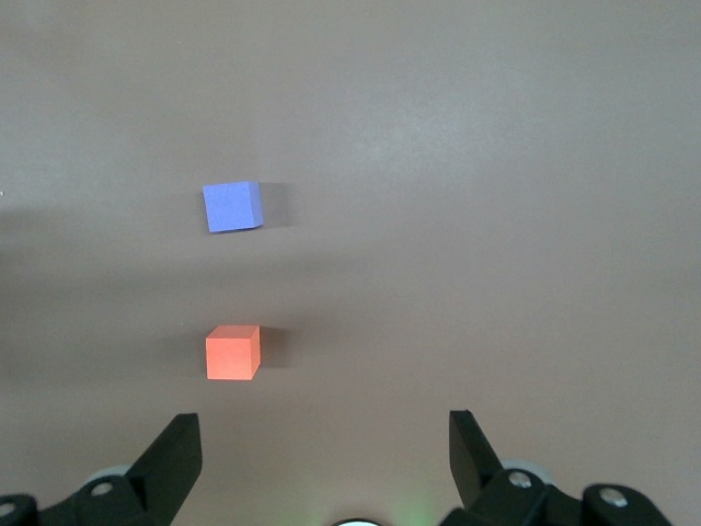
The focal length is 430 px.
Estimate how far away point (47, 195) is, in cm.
60.2
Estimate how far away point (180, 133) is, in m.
0.586
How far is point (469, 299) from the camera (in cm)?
62.9
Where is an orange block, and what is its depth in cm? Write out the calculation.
Pixel: (232, 345)
Opposite edges: (233, 326), (233, 379)
Apparent span = 379 - 326 = 53 px
True span ≈ 7.7 cm
Depth = focal length * true span / apparent span = 430 * 7.7 / 53 = 62.5 cm
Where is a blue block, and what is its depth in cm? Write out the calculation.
Pixel: (232, 203)
Opposite edges: (230, 183), (235, 229)
Apparent span = sqrt((235 - 230)^2 + (229 - 183)^2) = 46 px
True span ≈ 5.9 cm
Depth = focal length * true span / apparent span = 430 * 5.9 / 46 = 55.2 cm
